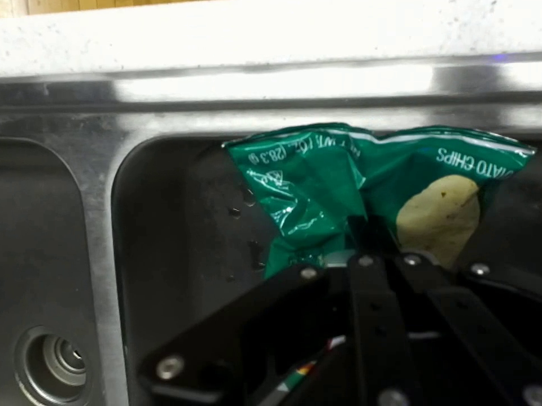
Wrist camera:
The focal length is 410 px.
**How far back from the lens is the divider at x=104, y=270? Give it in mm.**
About 309mm from the camera.

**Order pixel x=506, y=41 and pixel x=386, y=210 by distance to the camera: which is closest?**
I'd say pixel x=386, y=210.

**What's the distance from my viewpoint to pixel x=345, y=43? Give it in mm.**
Somewhere near 231mm.

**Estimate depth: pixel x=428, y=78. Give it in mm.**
Depth: 217mm.

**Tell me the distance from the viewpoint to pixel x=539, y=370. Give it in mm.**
73mm from the camera.

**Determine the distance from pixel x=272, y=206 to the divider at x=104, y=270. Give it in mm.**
Roughly 189mm.

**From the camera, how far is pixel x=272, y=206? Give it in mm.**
About 174mm.

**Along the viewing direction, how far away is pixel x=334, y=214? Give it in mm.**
Roughly 165mm.

